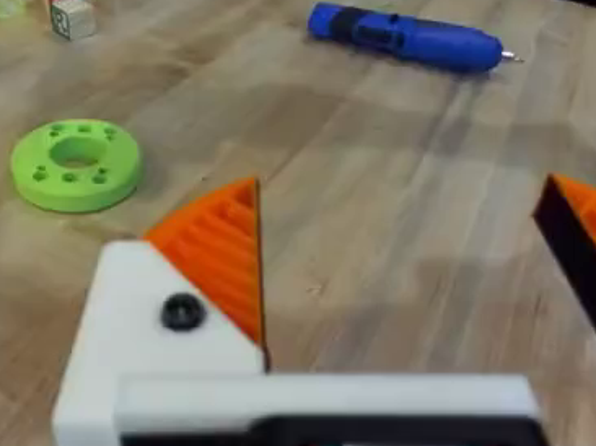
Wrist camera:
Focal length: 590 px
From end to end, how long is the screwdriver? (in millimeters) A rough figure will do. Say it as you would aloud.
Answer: two hundred eight millimetres
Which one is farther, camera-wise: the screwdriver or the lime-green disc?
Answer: the screwdriver
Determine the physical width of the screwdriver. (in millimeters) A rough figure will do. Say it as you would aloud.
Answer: forty-five millimetres
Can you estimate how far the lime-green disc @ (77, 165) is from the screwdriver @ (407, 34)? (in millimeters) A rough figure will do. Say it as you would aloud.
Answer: three hundred sixty-four millimetres
